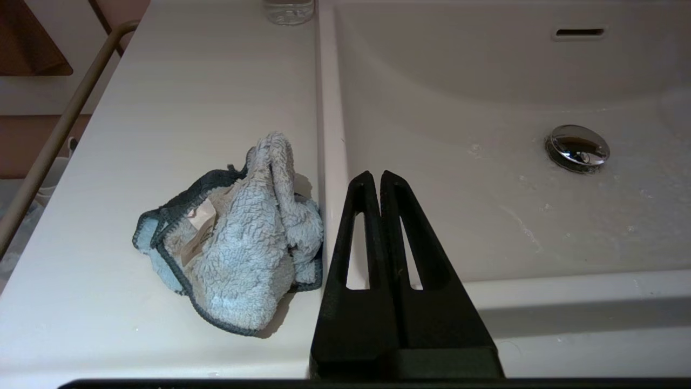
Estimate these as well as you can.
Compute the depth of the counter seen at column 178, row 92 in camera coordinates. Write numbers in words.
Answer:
Thirty-nine centimetres
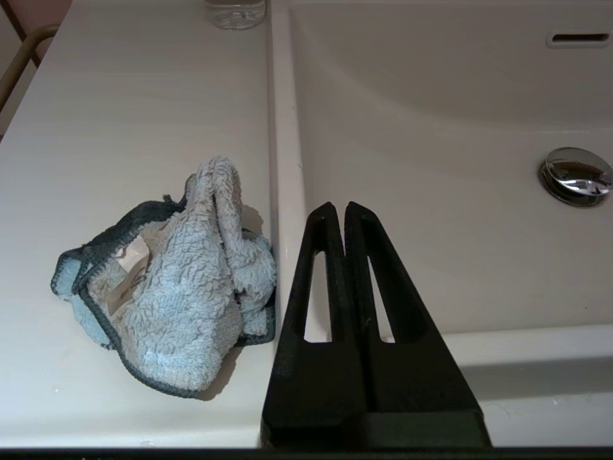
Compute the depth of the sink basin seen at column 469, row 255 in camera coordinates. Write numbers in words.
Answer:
Thirty-four centimetres
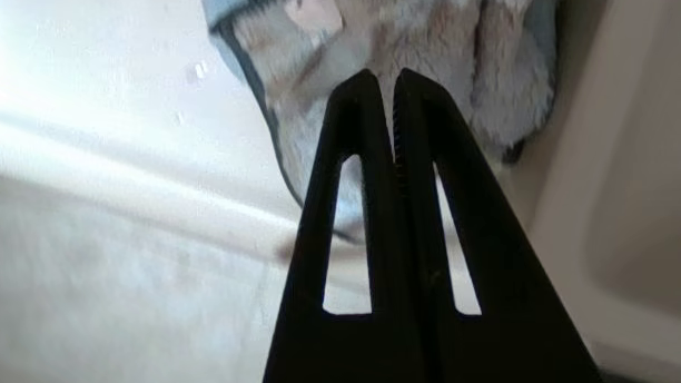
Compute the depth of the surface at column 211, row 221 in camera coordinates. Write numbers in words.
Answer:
Twenty-nine centimetres
